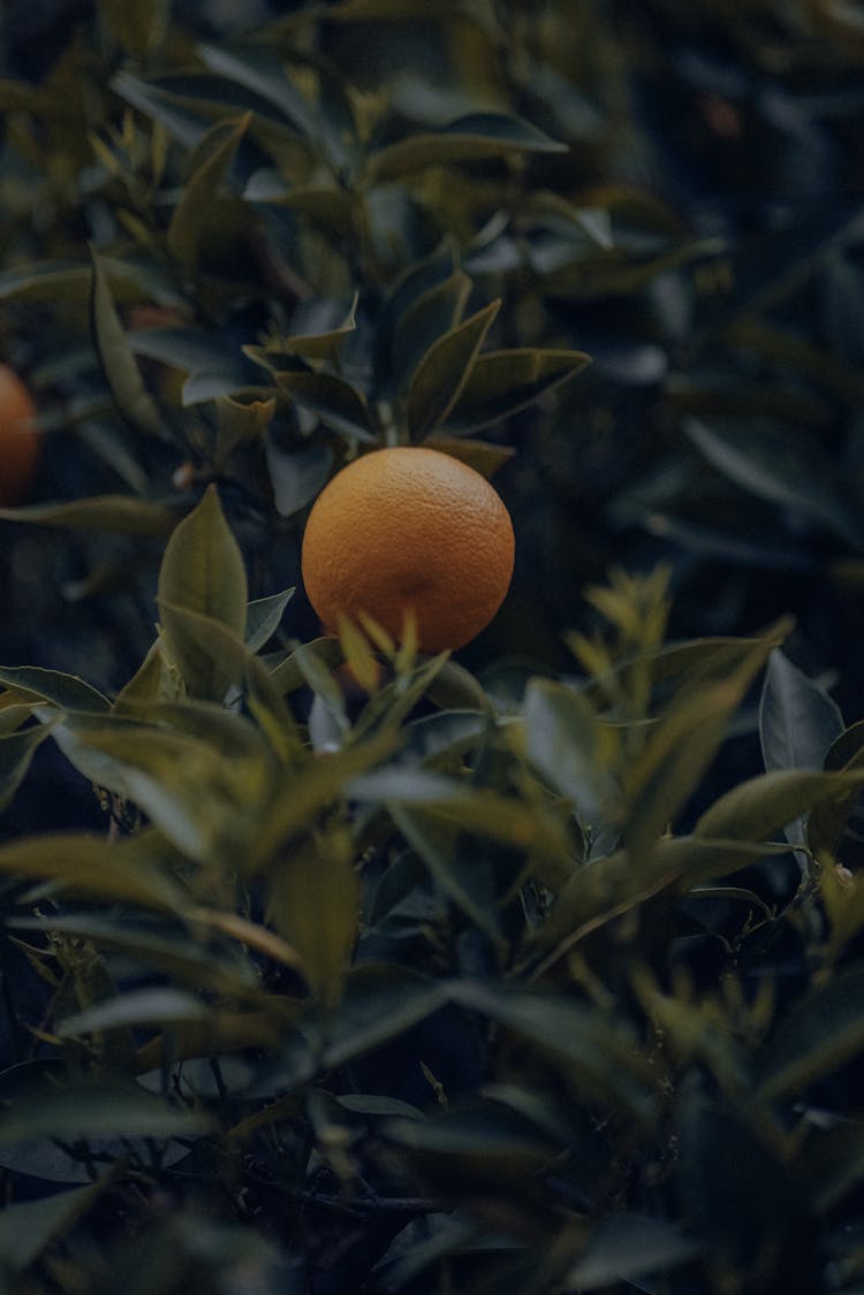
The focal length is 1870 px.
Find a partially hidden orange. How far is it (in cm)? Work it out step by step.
Position in the image: (408, 547)
Edge pixels: (308, 524), (512, 570)
Apparent span = sqrt((512 - 308)^2 + (570 - 524)^2) = 209 px
Real span: about 7.2 cm
Distance = focal length * real span / apparent span = 1870 * 7.2 / 209 = 64.4 cm
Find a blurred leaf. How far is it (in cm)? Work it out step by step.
Position in the image: (157, 952)
Edge pixels: (12, 919), (258, 983)
Apparent span = sqrt((258 - 12)^2 + (983 - 919)^2) = 254 px
Real span: about 7.4 cm
Distance = focal length * real span / apparent span = 1870 * 7.4 / 254 = 54.5 cm
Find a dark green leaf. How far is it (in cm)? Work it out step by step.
Position in the image: (461, 144)
Edge pixels: (368, 165), (565, 144)
Apparent span = sqrt((565 - 368)^2 + (165 - 144)^2) = 198 px
Real span: about 8.1 cm
Distance = focal length * real span / apparent span = 1870 * 8.1 / 198 = 76.5 cm
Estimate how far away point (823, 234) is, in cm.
93.2
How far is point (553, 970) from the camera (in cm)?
58.2
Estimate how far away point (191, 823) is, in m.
0.520
